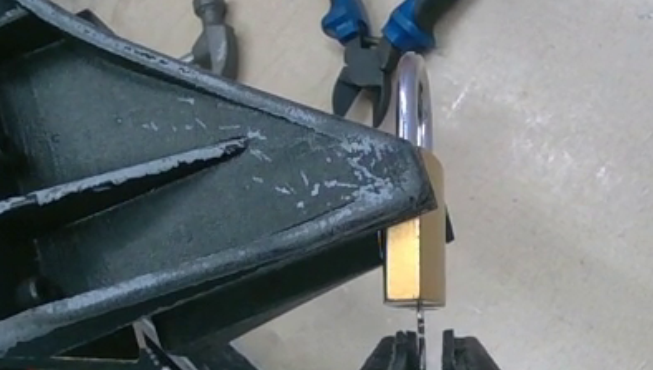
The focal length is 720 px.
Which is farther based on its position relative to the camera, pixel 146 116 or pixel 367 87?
pixel 367 87

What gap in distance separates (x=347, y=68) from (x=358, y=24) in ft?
0.07

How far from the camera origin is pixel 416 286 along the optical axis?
138 mm

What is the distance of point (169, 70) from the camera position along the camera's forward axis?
147 millimetres

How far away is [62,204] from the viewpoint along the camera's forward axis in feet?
0.46

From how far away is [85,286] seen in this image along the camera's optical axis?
0.14 meters

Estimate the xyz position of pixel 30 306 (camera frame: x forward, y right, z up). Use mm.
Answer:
(137, -52, -22)

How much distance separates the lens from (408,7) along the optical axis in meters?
0.33

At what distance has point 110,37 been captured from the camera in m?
0.15

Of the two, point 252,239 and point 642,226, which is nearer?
point 252,239

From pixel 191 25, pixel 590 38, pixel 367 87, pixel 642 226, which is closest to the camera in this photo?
pixel 642 226

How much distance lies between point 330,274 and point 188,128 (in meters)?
0.05

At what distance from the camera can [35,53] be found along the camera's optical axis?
15.8 cm

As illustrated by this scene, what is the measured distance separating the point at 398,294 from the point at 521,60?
207 millimetres

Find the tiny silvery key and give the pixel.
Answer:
[423,332]

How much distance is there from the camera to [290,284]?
17.4 centimetres

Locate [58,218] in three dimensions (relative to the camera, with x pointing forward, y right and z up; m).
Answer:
(0.145, -0.049, -0.006)

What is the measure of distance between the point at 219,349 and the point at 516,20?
0.23 metres
